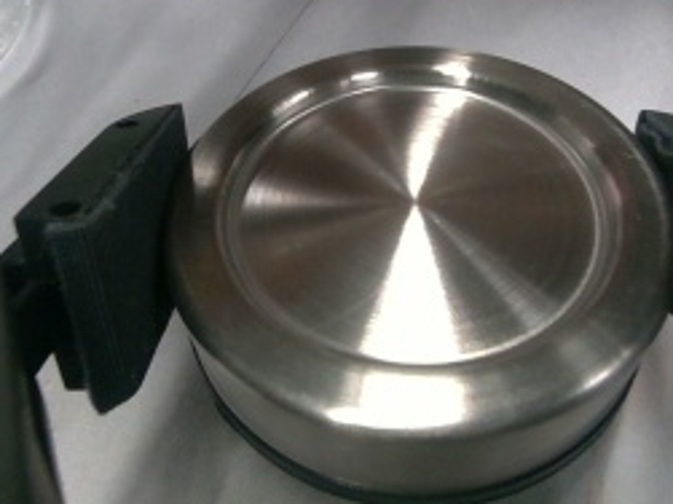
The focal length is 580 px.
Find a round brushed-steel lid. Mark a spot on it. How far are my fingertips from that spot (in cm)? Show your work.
Where the fingertips would meet: pixel (398, 173), depth ≈ 10.8 cm
Round brushed-steel lid: pixel (422, 218), depth ≈ 8.0 cm
Ahead = object depth − fingertip depth = 8.0 − 10.8 = -2.8 cm
Right of the fingertips ≈ 0.2 cm
Down from the fingertips ≈ 0.7 cm
Distance = √(ahead² + right² + down²) = √((-2.8)² + 0.2² + 0.7²) = 2.9 cm
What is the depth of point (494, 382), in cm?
6.6
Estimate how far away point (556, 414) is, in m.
0.066
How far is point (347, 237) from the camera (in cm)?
7.9
